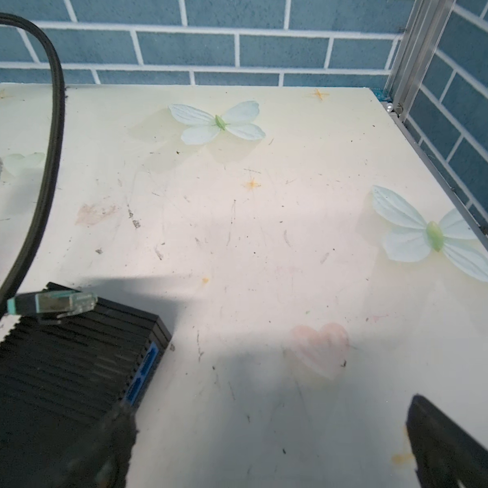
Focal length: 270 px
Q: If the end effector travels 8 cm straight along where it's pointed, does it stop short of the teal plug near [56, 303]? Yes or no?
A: no
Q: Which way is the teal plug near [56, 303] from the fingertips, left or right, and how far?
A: 0.092 m left.
